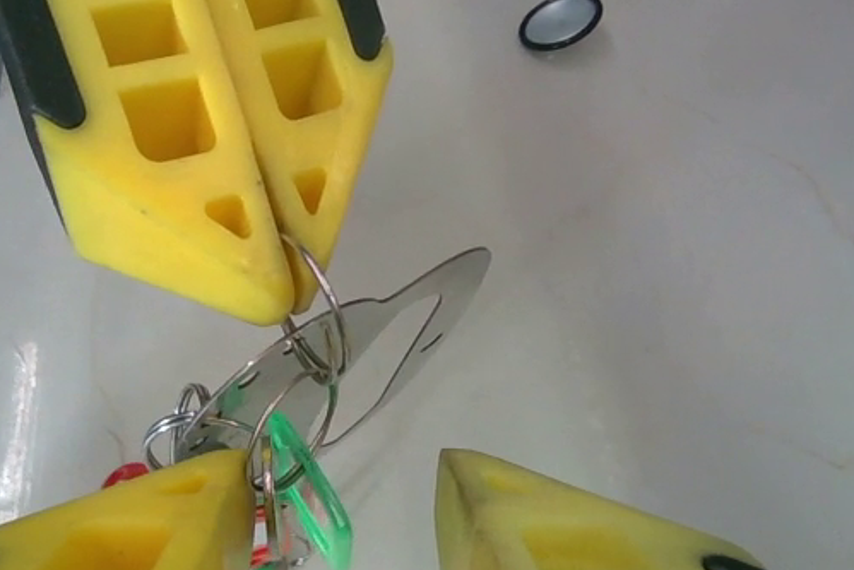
**Can you confirm the jaws are lined up with the keys at pixel (413, 326) to within 39 millimetres?**
No.

**The gripper should point straight at the blue-tubed stethoscope at pixel (558, 21). How far must it move in each in-plane direction?**
Right by 119 millimetres and up by 15 millimetres.

**how far ahead along the gripper direction is the blue-tubed stethoscope at pixel (558, 21)**
322 millimetres.

**fingertips to the keys at pixel (413, 326), forward component along the gripper's axis only?**
171 millimetres.

